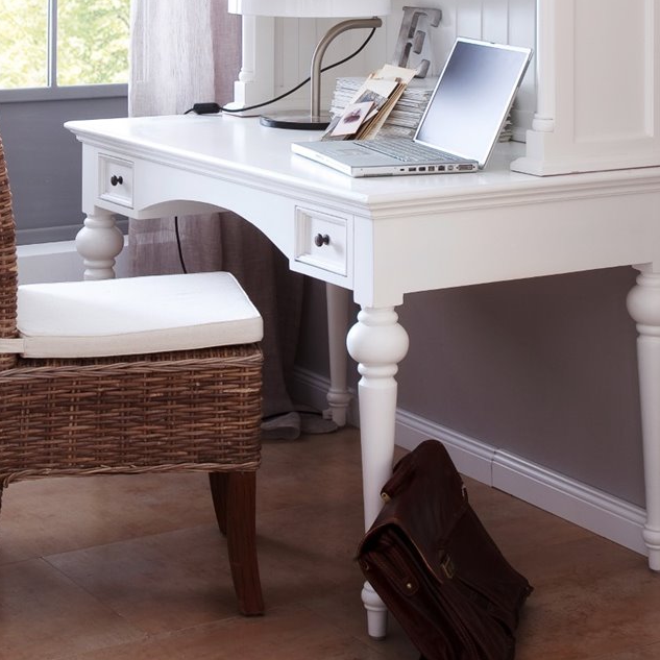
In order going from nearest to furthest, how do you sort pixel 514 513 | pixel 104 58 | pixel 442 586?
1. pixel 442 586
2. pixel 514 513
3. pixel 104 58

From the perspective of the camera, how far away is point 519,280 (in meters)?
2.75

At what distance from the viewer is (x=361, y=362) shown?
213 centimetres

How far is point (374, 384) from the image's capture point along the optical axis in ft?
6.92

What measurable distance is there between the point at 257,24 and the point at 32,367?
1.14 m

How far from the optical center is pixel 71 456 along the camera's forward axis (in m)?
2.21

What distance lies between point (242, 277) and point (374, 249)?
3.94 feet

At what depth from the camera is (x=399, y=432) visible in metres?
3.16

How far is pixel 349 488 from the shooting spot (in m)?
2.91

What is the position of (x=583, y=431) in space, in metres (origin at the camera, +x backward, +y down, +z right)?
(-2.67, 0.19, 0.48)

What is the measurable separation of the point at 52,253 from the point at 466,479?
1.10m

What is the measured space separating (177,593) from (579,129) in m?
1.03

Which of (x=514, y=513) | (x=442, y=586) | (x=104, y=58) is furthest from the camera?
(x=104, y=58)

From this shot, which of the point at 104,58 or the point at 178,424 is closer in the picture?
the point at 178,424

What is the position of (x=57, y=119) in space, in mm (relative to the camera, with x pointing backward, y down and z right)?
(-3280, -496, -641)

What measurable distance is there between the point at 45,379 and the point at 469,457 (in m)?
1.09

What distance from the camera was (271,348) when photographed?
10.8 ft

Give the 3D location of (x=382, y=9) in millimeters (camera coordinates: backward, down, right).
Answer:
(-2739, -629, 102)

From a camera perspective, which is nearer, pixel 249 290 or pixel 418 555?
pixel 418 555

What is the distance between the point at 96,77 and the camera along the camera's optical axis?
334 cm

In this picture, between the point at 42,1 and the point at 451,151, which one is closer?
the point at 451,151

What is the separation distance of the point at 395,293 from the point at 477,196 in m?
0.20

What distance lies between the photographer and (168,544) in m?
2.61
